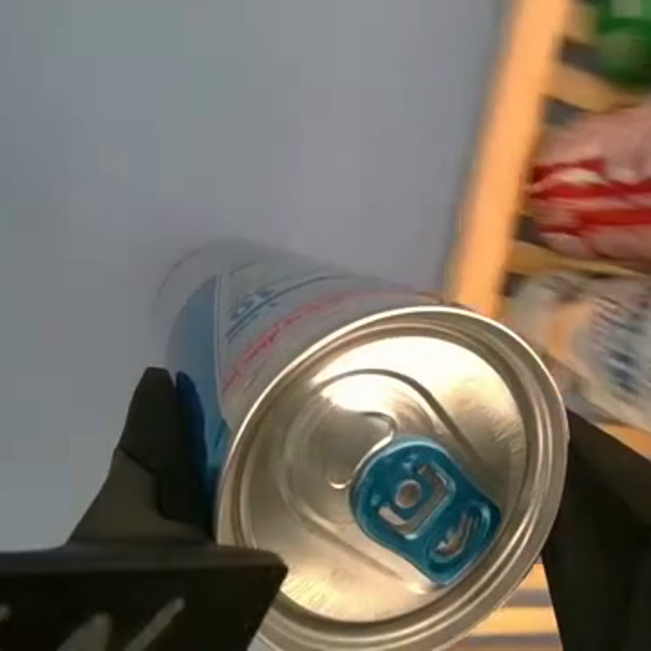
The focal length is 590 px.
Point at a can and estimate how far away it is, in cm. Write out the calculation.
Position in the image: (373, 407)
Edge pixels: (194, 445), (565, 445)
Size in pixels = 565 - 194 = 371 px
Real size ≈ 5.5 cm
Distance from the camera = focal length × real size / size in pixels = 590 × 5.5 / 371 = 8.7 cm
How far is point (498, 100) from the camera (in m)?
0.253
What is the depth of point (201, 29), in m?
0.225
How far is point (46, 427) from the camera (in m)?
0.232
